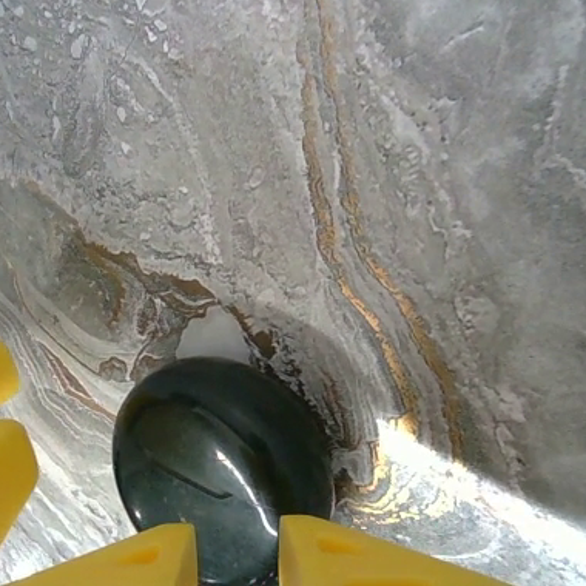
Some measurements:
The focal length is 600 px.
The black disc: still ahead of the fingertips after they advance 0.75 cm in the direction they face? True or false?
True

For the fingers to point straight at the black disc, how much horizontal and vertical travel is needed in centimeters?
Slide 0.3 cm left and 0.5 cm up.

